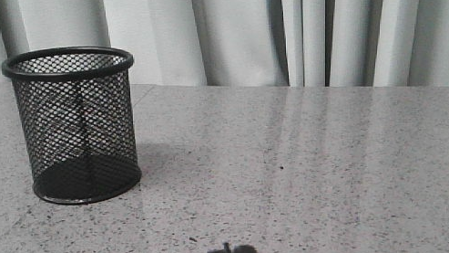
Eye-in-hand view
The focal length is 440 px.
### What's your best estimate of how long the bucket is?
about 13 cm

